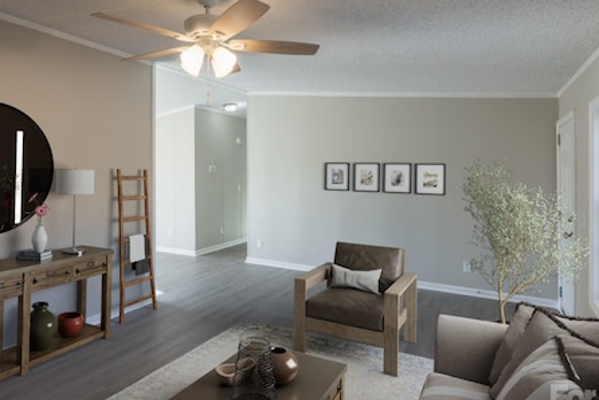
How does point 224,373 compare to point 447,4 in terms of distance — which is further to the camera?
point 447,4

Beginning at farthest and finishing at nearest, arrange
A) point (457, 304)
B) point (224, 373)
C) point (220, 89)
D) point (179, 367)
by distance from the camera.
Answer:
point (220, 89), point (457, 304), point (179, 367), point (224, 373)

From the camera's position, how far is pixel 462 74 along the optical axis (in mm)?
4492

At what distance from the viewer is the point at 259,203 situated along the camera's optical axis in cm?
667

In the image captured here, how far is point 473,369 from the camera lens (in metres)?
2.36

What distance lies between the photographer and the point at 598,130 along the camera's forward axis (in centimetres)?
352

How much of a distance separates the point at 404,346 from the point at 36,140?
3.59 metres

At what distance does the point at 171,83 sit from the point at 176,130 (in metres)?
1.99

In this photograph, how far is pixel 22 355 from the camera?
2.95 meters

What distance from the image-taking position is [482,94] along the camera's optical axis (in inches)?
212

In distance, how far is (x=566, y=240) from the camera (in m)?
4.51

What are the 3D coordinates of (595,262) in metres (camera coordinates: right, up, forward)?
(2.31, -0.48, 3.61)

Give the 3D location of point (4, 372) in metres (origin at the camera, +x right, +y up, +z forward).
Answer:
(-2.07, -1.21, 2.86)

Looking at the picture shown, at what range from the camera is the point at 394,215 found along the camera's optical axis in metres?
5.90

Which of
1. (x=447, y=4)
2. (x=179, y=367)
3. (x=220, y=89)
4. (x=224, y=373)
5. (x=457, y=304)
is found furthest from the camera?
(x=220, y=89)

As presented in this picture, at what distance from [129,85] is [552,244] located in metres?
3.95

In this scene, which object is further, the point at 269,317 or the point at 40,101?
the point at 269,317

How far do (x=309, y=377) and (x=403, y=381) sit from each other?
3.74 ft

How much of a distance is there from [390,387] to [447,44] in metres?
2.67

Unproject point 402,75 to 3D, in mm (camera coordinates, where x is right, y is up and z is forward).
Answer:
(1104, 1362, 4689)

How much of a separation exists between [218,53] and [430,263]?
14.0ft

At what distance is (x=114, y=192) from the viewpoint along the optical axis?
4.17 m

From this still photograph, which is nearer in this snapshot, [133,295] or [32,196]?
[32,196]
